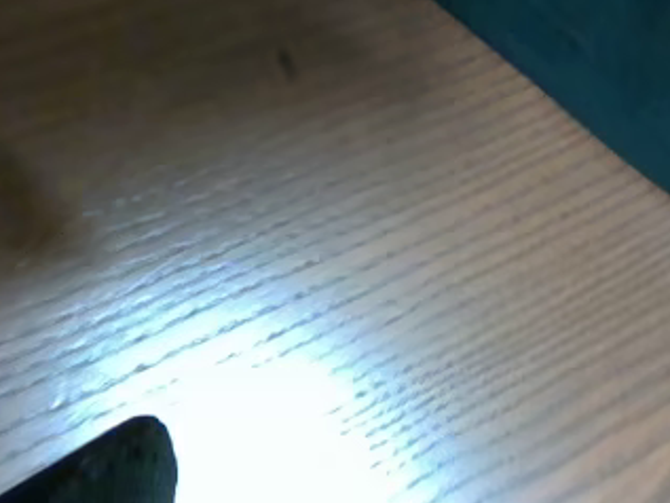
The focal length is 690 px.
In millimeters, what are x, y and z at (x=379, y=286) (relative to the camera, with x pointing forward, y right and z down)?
(155, 11, 8)

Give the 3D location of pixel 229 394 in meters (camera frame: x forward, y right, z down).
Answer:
(0.150, -0.021, 0.029)

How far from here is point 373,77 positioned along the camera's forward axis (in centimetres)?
14.4

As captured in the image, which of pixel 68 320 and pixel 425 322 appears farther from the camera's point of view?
pixel 425 322

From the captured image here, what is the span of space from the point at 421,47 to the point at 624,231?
7.6 cm

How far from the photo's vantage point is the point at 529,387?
0.175m

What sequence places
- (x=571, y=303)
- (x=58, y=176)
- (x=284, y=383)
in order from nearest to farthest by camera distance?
1. (x=58, y=176)
2. (x=284, y=383)
3. (x=571, y=303)

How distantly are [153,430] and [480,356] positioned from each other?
0.091 meters

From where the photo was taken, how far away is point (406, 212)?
0.503 ft

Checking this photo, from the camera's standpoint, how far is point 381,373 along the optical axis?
6.31 inches

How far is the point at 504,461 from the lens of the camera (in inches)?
6.99

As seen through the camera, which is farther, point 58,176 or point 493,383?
point 493,383

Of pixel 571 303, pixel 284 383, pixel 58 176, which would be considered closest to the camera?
pixel 58 176

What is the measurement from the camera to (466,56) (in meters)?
0.149

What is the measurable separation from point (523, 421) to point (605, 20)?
10.5 cm

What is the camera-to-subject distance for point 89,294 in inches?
5.40

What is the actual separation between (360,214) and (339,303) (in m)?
0.020

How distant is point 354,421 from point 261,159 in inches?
2.49

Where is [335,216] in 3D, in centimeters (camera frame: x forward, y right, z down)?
(14.8, 0.1, -0.8)

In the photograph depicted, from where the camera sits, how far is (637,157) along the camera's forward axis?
0.170m

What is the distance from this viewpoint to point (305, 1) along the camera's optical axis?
13.6 centimetres

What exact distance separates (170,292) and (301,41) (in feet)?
0.182

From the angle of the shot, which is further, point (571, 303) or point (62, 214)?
point (571, 303)
